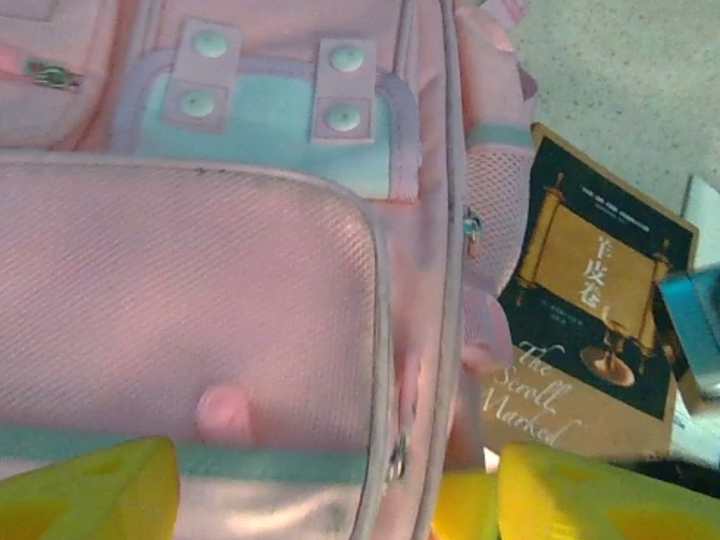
**Question:** How far into the scene is the surface at (147, 93), counting from the camera? Answer in centimetres. Round it. Number only.
**Answer:** 22

**Question:** What depth would a depth sensor at the camera report for the surface at (469, 486)? Answer in centimetres. Round it. Number only.
**Answer:** 18

**Question:** In the actual world, the surface at (187, 238) is how far from the surface at (393, 63)? Answer in centimetres. Round it. Number only.
**Answer:** 12

**Question:** How far away does the surface at (415, 515) sit from the point where this was shot? Answer in centimetres. Round it. Number only.
**Answer:** 18

**Question:** Now determine: the surface at (187, 238) or the surface at (102, 489), which is farther from the camera?
**Answer:** surface at (187, 238)

**Question:** For the log: distance between the surface at (102, 489) and the surface at (147, 93)? Answer in centimetres. Round it. Number only.
**Answer:** 19

**Question:** Estimate the camera's range to the surface at (393, 63). Answer in centimetres. Round it. Number only.
**Answer:** 25

**Question:** What depth would a depth sensor at the camera report for the surface at (218, 28)? Answer in centimetres. Round it. Number only.
**Answer:** 24

